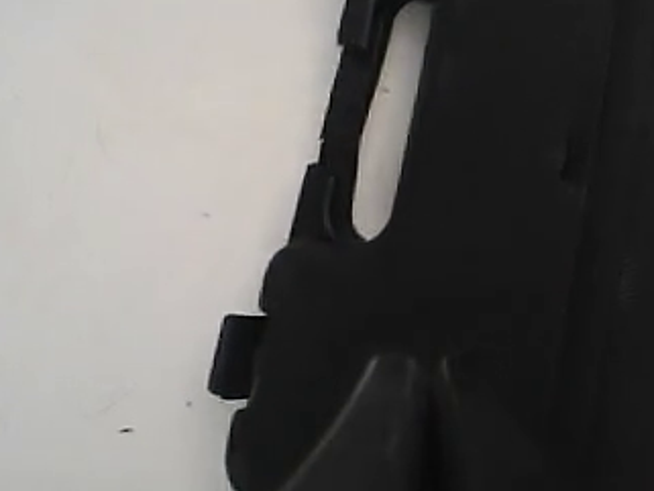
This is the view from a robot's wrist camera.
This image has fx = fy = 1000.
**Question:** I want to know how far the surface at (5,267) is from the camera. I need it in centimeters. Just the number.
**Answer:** 44.1

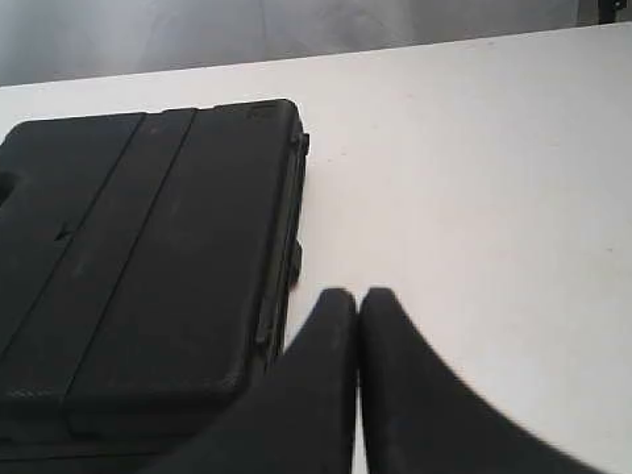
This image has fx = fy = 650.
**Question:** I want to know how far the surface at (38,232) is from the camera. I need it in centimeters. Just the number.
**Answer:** 37.6

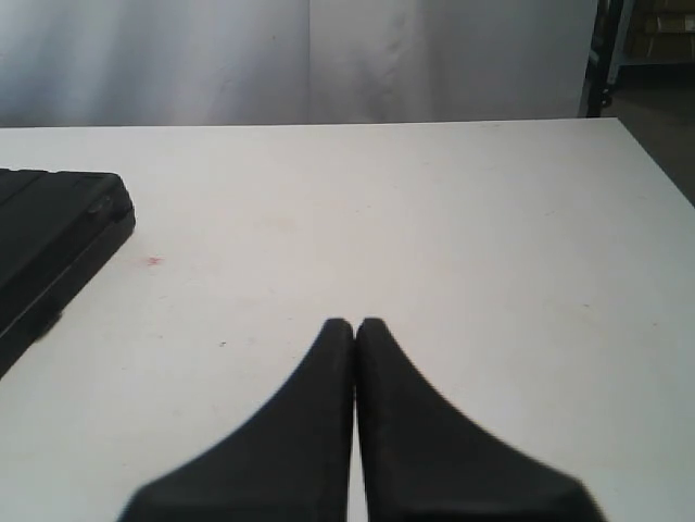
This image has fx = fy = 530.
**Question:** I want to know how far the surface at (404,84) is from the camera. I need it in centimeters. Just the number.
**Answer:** 81.8

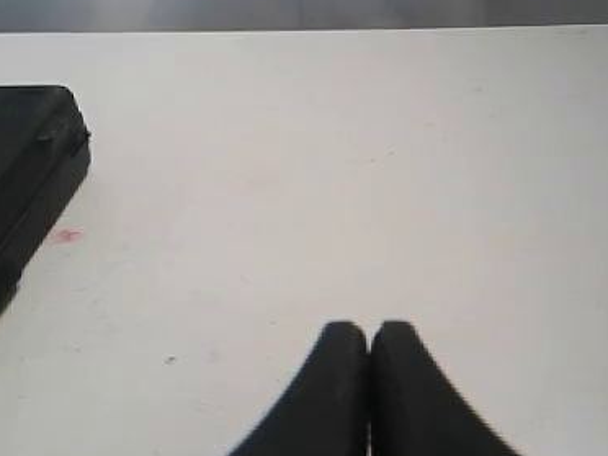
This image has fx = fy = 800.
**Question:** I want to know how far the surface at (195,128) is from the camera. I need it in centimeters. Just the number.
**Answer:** 55.5

